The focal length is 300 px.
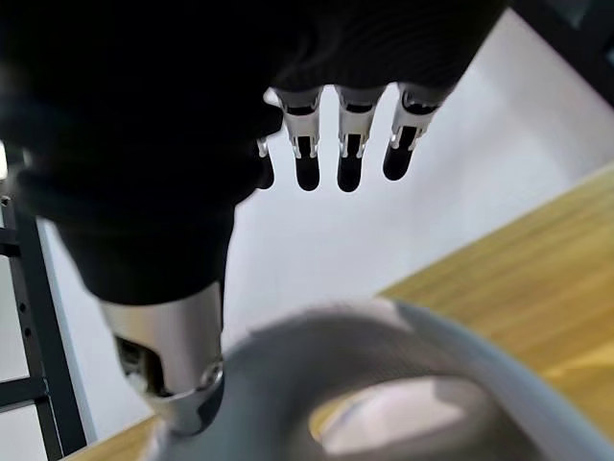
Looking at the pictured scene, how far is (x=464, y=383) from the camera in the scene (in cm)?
13.0

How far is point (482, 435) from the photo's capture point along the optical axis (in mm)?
127

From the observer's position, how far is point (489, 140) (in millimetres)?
215

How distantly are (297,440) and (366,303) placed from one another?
0.080m

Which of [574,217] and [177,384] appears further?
[574,217]

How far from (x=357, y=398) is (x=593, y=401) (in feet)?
0.340

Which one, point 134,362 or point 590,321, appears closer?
point 134,362

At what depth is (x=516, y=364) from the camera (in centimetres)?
11.2

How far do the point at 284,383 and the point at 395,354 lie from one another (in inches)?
1.97

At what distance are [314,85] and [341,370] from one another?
0.116 metres

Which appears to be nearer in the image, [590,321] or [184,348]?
[184,348]

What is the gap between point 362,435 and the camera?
0.142 meters

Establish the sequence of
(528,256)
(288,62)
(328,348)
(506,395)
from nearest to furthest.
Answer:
(288,62)
(506,395)
(328,348)
(528,256)

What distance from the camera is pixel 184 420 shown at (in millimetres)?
79

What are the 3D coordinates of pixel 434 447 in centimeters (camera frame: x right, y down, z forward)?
(6.2, 8.9, 13.3)

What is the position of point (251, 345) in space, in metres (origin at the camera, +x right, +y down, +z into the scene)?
(-0.017, 0.043, 0.127)

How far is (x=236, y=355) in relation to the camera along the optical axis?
0.127 metres

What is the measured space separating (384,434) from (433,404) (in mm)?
27

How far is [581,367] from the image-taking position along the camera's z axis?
0.136 meters

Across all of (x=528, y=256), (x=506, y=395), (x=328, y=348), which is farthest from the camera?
(x=528, y=256)

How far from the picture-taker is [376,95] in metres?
0.092

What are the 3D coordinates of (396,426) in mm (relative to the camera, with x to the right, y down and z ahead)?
(47, 83, 137)

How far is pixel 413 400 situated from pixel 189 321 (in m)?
0.115
